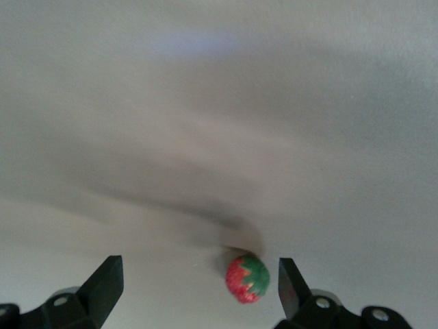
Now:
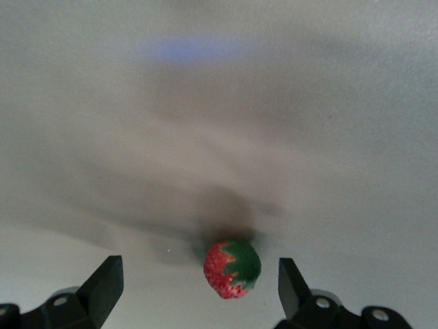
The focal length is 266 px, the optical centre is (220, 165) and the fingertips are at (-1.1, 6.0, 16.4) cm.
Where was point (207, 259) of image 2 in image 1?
[228, 272]
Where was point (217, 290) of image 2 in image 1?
[236, 297]
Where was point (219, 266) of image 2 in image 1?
[238, 279]
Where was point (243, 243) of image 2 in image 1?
[256, 259]
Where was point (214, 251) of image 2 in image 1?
[234, 266]
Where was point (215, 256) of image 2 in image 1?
[235, 270]
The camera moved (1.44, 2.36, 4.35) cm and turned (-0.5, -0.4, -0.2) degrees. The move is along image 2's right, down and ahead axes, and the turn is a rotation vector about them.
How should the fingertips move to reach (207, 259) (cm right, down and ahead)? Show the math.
In image 1: (228, 272)
Lens distortion: small
Without the rotation = (228, 272) rotated by (0.5, 0.4, 0.2) degrees = (229, 269)
Disparity in x = 229 - 207 = 22 px
Pixels from centre = 229 - 220 = 9 px
Depth = (focal length · move right - pixels from centre · move ahead) / disparity = (266 · 1.44 - 9 · 4.35) / 22 = (383.04 - 39.15) / 22 = 343.89 / 22 = 15.6 cm
Right of the camera = (x - centre x) · depth / focal length = (207 - 220) · 15.6 / 266 = -0.8 cm
Down from the camera = (y - centre y) · depth / focal length = (259 - 165) · 15.6 / 266 = 5.5 cm
Offset = (right, down, depth) - fingertips = (-0.8, 5.5, 15.6) - (-1.1, 6.0, 16.4) = (0.3, -0.5, -0.8) cm
Would the fingertips close on that exact spot? yes
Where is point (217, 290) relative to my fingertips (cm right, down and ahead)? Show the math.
In image 1: (236, 297)
Lens distortion: small
Without the rotation = (236, 297) rotated by (0.5, 0.4, 0.2) degrees = (237, 294)
Disparity in x = 237 - 217 = 20 px
Pixels from centre = 237 - 220 = 17 px
Depth = (focal length · move right - pixels from centre · move ahead) / disparity = (266 · 1.44 - 17 · 4.35) / 20 = (383.04 - 73.95) / 20 = 309.09 / 20 = 15.5 cm
Right of the camera = (x - centre x) · depth / focal length = (217 - 220) · 15.5 / 266 = -0.2 cm
Down from the camera = (y - centre y) · depth / focal length = (290 - 165) · 15.5 / 266 = 7.3 cm
Offset = (right, down, depth) - fingertips = (-0.2, 7.3, 15.5) - (-1.1, 6.0, 16.4) = (0.9, 1.3, -0.9) cm
Would the fingertips close on that exact spot? maybe
